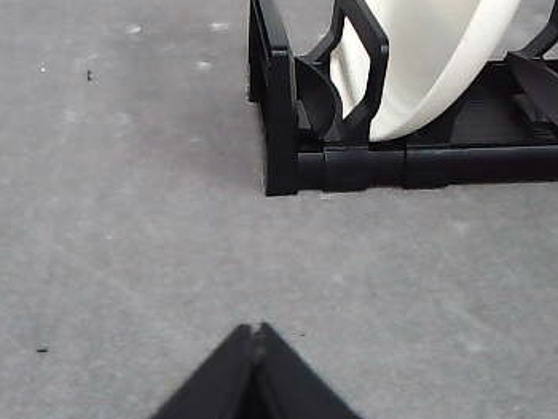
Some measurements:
Along the camera's viewing axis, the surface at column 169, row 184 is 0.369 metres out.
The surface at column 32, row 42 appears at a camera distance of 0.507 metres.
Measured from the camera, the surface at column 131, row 64 is 0.486 metres away.
The distance between the camera and the surface at column 538, row 311 comes out to 0.303 metres.
